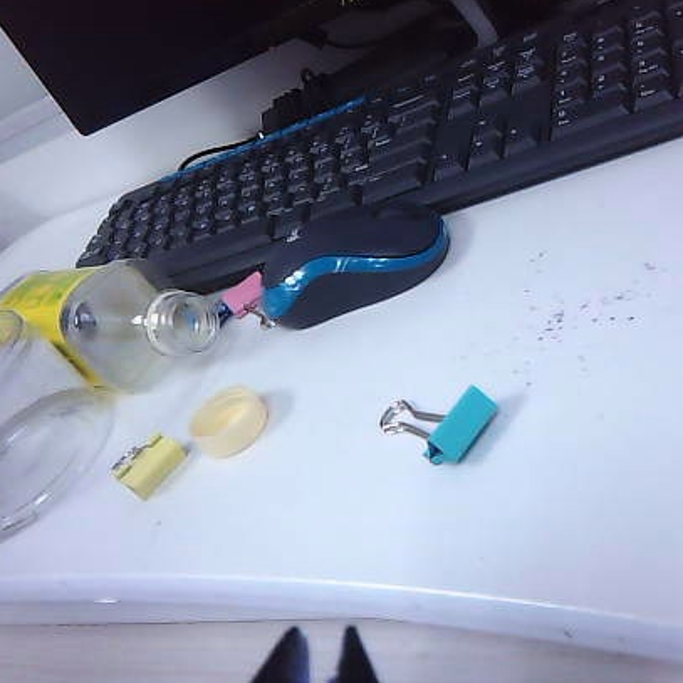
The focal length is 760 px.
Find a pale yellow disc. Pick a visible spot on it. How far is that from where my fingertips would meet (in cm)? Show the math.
Where the fingertips would meet: pixel (327, 636), depth ≈ 9.6 cm
Pale yellow disc: pixel (230, 420), depth ≈ 31.8 cm
Forward = object depth - fingertip depth = 31.8 - 9.6 = 22.2 cm
Right of the fingertips ≈ -6.1 cm
Down from the fingertips ≈ -0.4 cm
Straight-line distance = √(forward² + right² + down²) = √(22.2² + (-6.1)² + (-0.4)²) = 23.0 cm
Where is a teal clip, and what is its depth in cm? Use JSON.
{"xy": [455, 427], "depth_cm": 24.7}
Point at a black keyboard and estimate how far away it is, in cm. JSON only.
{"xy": [442, 116], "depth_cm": 42.7}
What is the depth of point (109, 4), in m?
0.520
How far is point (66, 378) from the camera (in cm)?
37.8
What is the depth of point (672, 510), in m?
0.201
